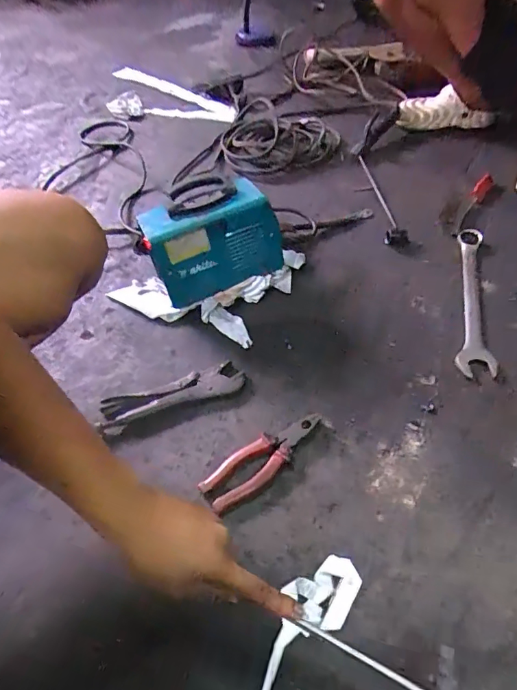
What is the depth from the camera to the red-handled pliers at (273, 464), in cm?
62.8
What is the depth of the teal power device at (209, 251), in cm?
80.5
